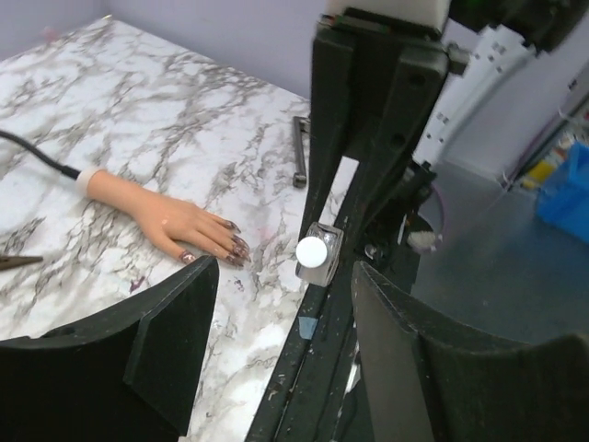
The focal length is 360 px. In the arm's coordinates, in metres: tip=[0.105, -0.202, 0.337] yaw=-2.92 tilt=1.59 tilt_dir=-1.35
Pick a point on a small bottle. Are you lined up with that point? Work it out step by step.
Small bottle: pixel (319, 253)
Going straight down, the gripper lands at: (224, 432)
Gap right in the image ≈ 0.021 m
Gap up in the image ≈ 0.020 m
Image right, in the arm's axes = (cos(yaw), sin(yaw)) = (cos(-2.92), sin(-2.92)) = (-0.976, -0.220)
Image up, in the arm's axes = (-sin(yaw), cos(yaw)) = (0.220, -0.976)
Move = gap right × image right + gap up × image up = 0.021 × (-0.976, -0.220) + 0.020 × (0.220, -0.976) = (-0.016, -0.024) m
New position = tip + move = (0.105, -0.202) + (-0.016, -0.024) = (0.089, -0.226) m
Length of the move = √((-0.016)² + (-0.024)²) = 0.029 m
Lined up (within 0.02 m)? 0.029 ≥ 0.02, so no
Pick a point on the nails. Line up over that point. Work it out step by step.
Nails: pixel (235, 250)
Going straight down, the gripper lands at: (224, 432)
Gap right in the image ≈ -0.015 m, after correcting for the viewing angle (in raw pixels, the point is right of the landing spot)
Gap up in the image ≈ 0.230 m
Image right, in the arm's axes = (cos(yaw), sin(yaw)) = (cos(-2.92), sin(-2.92)) = (-0.976, -0.220)
Image up, in the arm's axes = (-sin(yaw), cos(yaw)) = (0.220, -0.976)
Move = gap right × image right + gap up × image up = -0.015 × (-0.976, -0.220) + 0.230 × (0.220, -0.976) = (0.065, -0.221) m
New position = tip + move = (0.105, -0.202) + (0.065, -0.221) = (0.170, -0.423) m
Length of the move = √(0.065² + (-0.221)²) = 0.230 m
Already lined up (within 0.02 m)? 0.230 ≥ 0.02, so no
